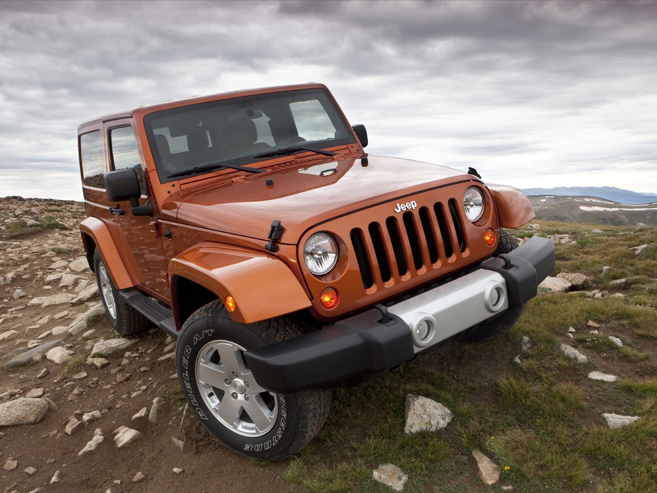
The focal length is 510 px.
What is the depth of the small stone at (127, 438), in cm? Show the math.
Edges: (116, 446), (139, 431)
True size ≈ 18.5 cm
Apparent size = sqrt((139 - 116)^2 + (446 - 431)^2) = 27 px
Depth = focal length * true size / apparent size = 510 * 18.5 / 27 = 349.4 cm
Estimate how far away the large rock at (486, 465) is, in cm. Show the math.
Edges: (471, 453), (499, 477)
True size ≈ 19.2 cm
Apparent size = sqrt((499 - 471)^2 + (477 - 453)^2) = 37 px
Depth = focal length * true size / apparent size = 510 * 19.2 / 37 = 264.6 cm
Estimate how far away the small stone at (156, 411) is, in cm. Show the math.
Edges: (159, 396), (151, 422)
True size ≈ 19.2 cm
Apparent size = sqrt((159 - 151)^2 + (422 - 396)^2) = 27 px
Depth = focal length * true size / apparent size = 510 * 19.2 / 27 = 362.7 cm
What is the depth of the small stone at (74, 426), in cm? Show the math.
Edges: (65, 433), (82, 420)
True size ≈ 15.4 cm
Apparent size = sqrt((82 - 65)^2 + (433 - 420)^2) = 21 px
Depth = focal length * true size / apparent size = 510 * 15.4 / 21 = 374.0 cm
